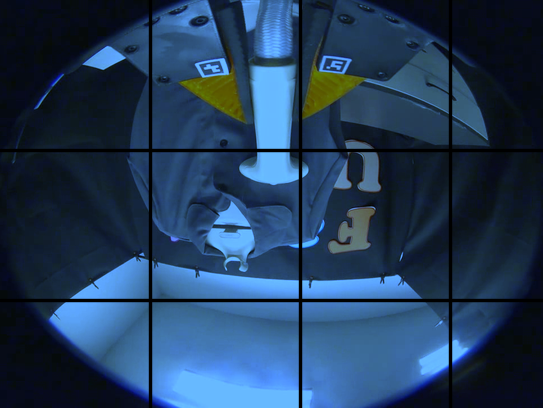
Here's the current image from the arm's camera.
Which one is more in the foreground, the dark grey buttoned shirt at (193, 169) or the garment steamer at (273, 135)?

the garment steamer

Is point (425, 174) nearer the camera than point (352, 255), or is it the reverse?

point (425, 174)

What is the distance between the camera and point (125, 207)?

~104.9 cm

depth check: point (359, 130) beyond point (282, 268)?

no

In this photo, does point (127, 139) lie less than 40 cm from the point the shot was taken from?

no

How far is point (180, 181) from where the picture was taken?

~34.9 cm

